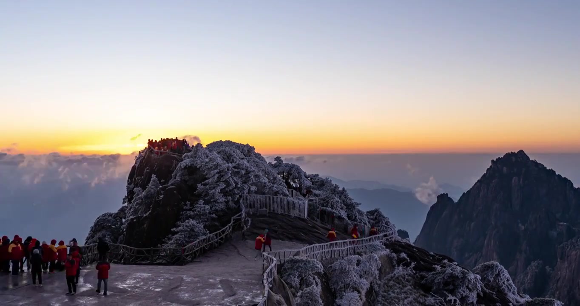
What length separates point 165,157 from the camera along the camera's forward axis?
5131cm

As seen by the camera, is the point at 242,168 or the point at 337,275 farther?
the point at 242,168

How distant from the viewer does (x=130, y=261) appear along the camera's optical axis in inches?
1161

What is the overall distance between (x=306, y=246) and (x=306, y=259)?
240cm

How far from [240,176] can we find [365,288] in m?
17.4

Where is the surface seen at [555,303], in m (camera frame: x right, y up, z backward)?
(18.65, -10.54, -35.12)

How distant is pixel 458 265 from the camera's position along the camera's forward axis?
1356 inches

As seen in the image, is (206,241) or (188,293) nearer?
(188,293)

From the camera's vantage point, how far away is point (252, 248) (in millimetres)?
31062

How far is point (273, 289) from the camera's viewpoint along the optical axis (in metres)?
19.9

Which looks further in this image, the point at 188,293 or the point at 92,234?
the point at 92,234

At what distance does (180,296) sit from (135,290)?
1.93m

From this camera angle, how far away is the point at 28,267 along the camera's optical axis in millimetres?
20516

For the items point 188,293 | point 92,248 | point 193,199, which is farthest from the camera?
point 193,199

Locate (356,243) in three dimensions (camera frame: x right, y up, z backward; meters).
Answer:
(4.30, -5.91, -32.59)

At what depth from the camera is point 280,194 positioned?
42094mm

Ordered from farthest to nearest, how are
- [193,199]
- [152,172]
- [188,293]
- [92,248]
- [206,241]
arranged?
1. [152,172]
2. [193,199]
3. [206,241]
4. [92,248]
5. [188,293]

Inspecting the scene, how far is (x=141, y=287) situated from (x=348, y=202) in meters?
31.2

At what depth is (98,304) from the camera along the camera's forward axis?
16938 millimetres

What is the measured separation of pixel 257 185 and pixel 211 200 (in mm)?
5704

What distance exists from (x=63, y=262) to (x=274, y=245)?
1415 centimetres

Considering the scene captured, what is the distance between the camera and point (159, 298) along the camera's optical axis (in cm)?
1800

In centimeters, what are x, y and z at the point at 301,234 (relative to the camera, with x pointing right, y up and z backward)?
(79, -571, -3497)
